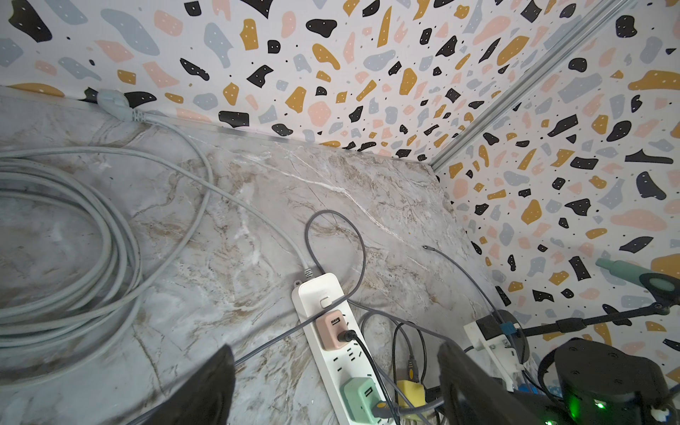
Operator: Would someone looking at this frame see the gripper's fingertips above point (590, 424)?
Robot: Yes.
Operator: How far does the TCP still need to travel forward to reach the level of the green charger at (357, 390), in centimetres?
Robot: About 10.5 cm.
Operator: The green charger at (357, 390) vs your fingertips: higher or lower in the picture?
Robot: Lower.
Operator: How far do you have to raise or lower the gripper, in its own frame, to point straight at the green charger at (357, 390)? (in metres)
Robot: 0.207 m down.
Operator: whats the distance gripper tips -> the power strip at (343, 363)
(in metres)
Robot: About 0.269 m.
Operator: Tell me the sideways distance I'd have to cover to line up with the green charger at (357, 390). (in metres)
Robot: 0.026 m to the right.
